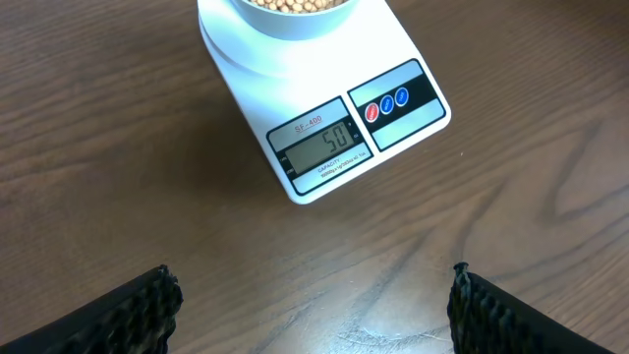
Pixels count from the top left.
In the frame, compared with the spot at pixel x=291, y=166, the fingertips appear lower.
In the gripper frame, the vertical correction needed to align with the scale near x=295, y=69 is 4 centimeters up.
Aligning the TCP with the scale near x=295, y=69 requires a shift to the left.
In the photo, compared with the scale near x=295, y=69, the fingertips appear lower.
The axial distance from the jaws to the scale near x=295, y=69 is 18 centimeters.
